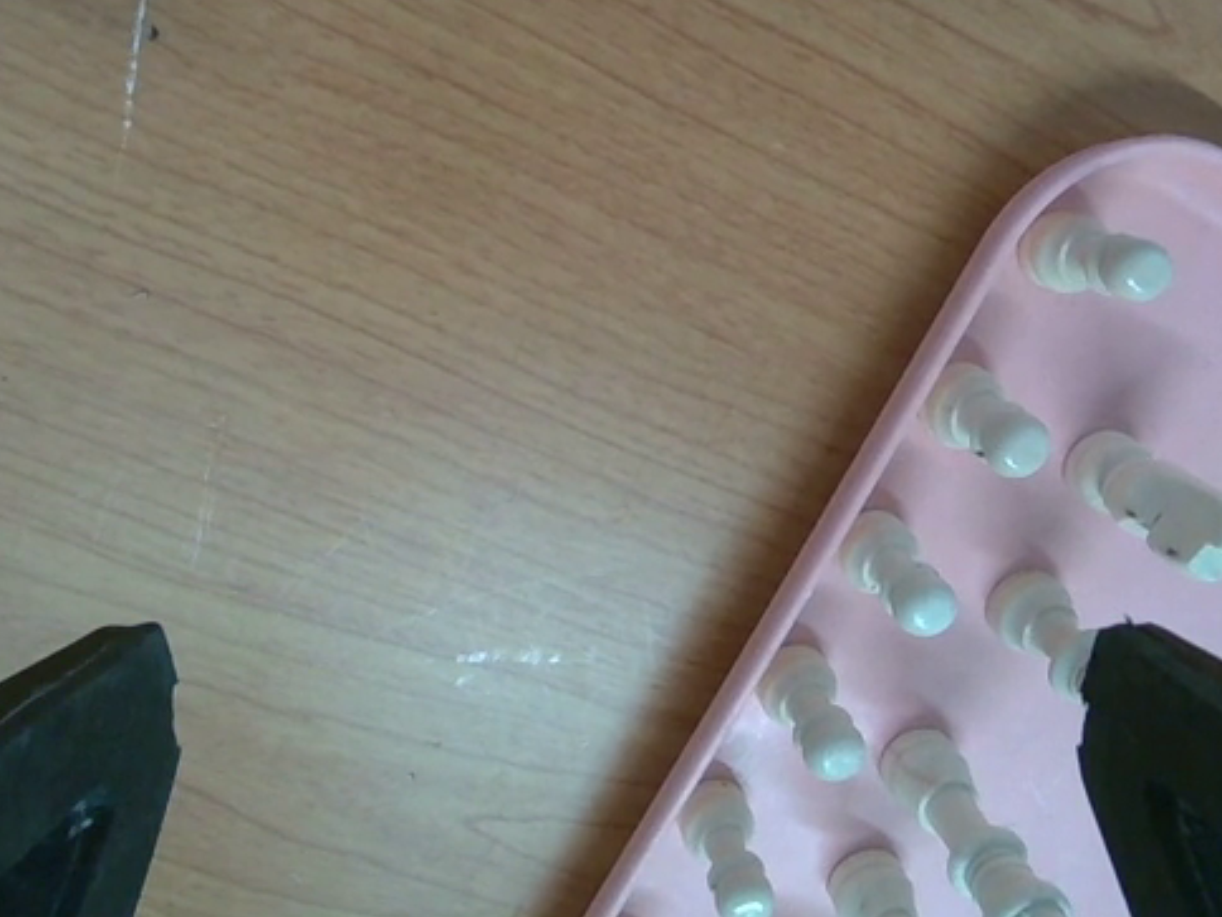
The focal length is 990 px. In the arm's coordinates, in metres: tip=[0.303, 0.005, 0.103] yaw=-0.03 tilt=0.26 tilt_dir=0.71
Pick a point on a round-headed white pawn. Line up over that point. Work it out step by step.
Round-headed white pawn: pixel (1066, 251)
Where the gripper would land: (532, 394)
Gap right in the image ≈ 0.095 m
Gap up in the image ≈ 0.026 m
Image right, in the arm's axes = (cos(yaw), sin(yaw)) = (cos(-0.03), sin(-0.03)) = (1.000, -0.030)
Image up, in the arm's axes = (-sin(yaw), cos(yaw)) = (0.030, 1.000)
Move = gap right × image right + gap up × image up = 0.095 × (1.000, -0.030) + 0.026 × (0.030, 1.000) = (0.096, 0.023) m
Goal = tip + move = (0.303, 0.005) + (0.096, 0.023) = (0.399, 0.028) m
Length of the move = √(0.096² + 0.023²) = 0.099 m
Lined up to begin with (within 0.02 m)? 0.099 ≥ 0.02, so no
